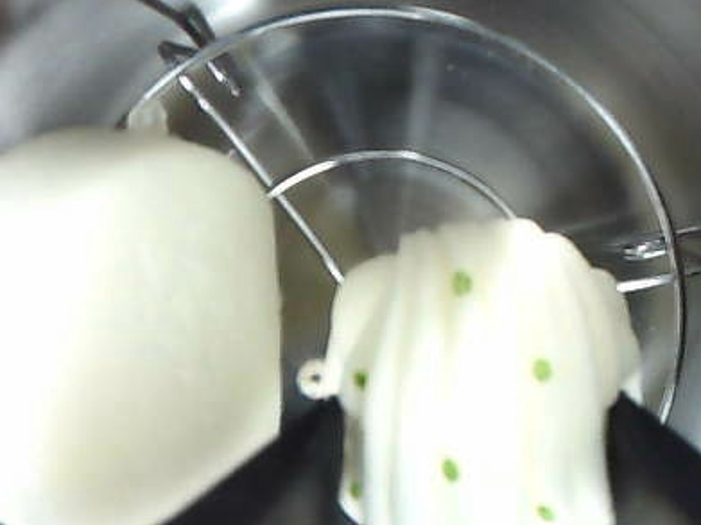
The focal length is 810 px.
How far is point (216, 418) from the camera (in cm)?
11.7
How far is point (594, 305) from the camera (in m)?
0.120
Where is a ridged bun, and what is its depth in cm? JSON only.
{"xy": [488, 409], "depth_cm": 10.9}
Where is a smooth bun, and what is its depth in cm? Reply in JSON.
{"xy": [85, 337], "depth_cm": 10.7}
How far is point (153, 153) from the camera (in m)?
0.114
